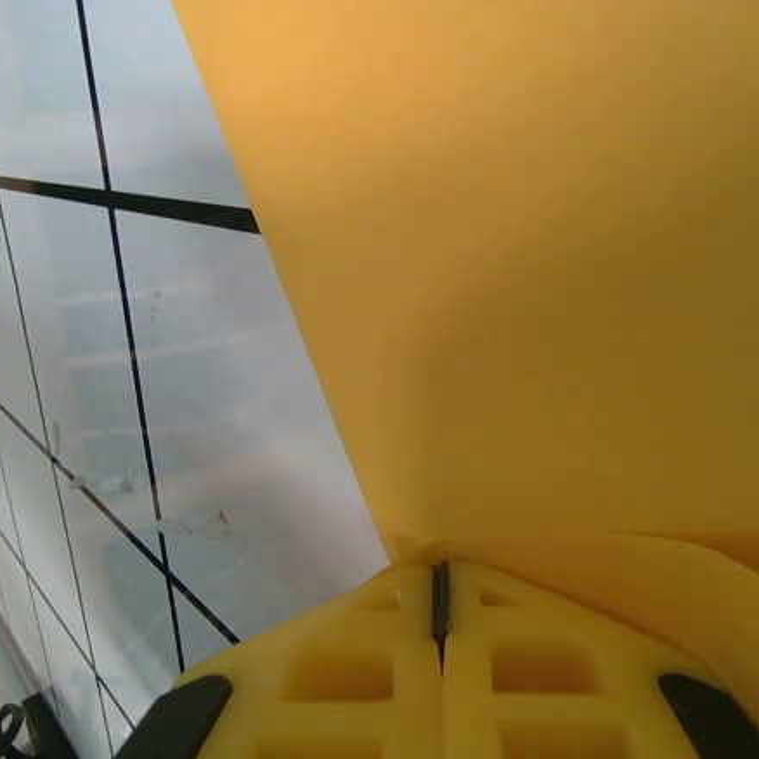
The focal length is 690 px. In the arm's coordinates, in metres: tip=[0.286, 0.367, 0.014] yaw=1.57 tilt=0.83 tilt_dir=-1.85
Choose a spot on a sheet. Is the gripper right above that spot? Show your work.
Sheet: at (619, 241)
Going straight down, the gripper lands at: (457, 594)
Gap right in the image: about 0.024 m
Gap up in the image: about 0.050 m
Image right, in the arm's axes = (cos(yaw), sin(yaw)) = (cos(1.57), sin(1.57)) = (0.001, 1.000)
Image up, in the arm's axes = (-sin(yaw), cos(yaw)) = (-1.000, 0.001)
Move = gap right * image right + gap up * image up = 0.024 * (0.001, 1.000) + 0.050 * (-1.000, 0.001) = (-0.050, 0.024) m
New position = tip + move = (0.286, 0.367) + (-0.050, 0.024) = (0.236, 0.391) m
Distance to move = sqrt((-0.050)^2 + 0.024^2) = 0.055 m
Lined up (within 0.02 m)? 0.055 >= 0.02, so no
